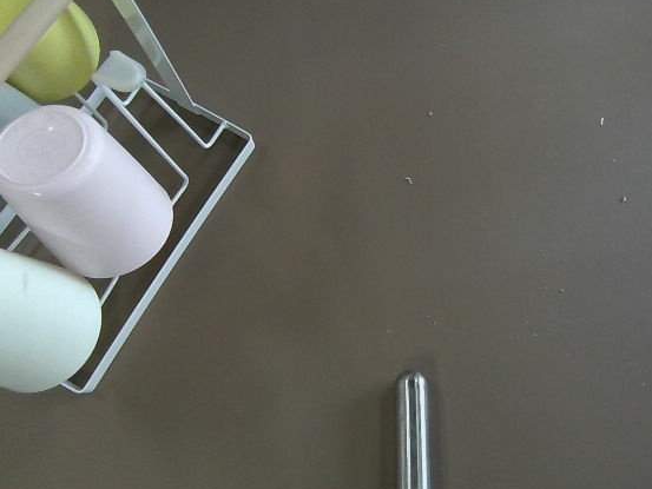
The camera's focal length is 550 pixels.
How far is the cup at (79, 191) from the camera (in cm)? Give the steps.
Real span ≈ 9.7 cm
Edges: (14, 122), (145, 261)
Span in pixels = √((145 - 14)² + (261 - 122)²) = 191 px
Depth = focal length · real span / span in pixels = 550 · 9.7 / 191 = 27.9 cm
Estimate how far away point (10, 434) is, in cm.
38.2
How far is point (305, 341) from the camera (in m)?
0.408
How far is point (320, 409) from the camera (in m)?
0.396
